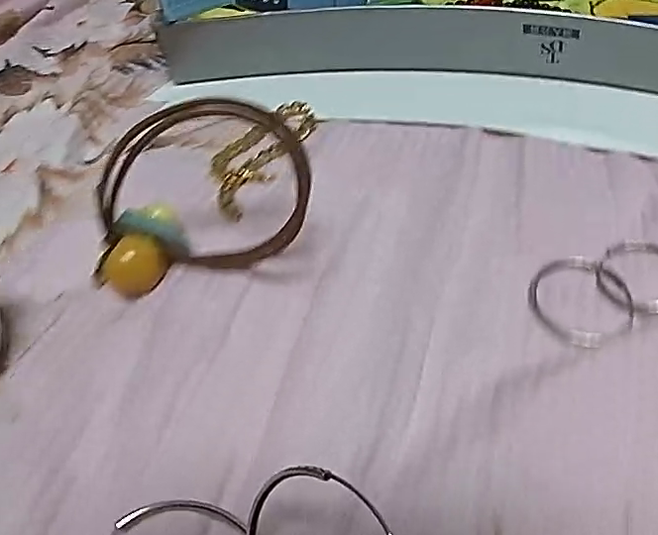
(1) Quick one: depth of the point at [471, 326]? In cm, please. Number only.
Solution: 15.3
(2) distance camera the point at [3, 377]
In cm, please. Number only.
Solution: 15.7
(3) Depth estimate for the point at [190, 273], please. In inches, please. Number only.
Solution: 7.1
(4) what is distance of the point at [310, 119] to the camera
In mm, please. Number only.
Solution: 242
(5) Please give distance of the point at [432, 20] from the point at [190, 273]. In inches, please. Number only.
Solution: 6.0
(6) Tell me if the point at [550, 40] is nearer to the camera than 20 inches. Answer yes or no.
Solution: yes
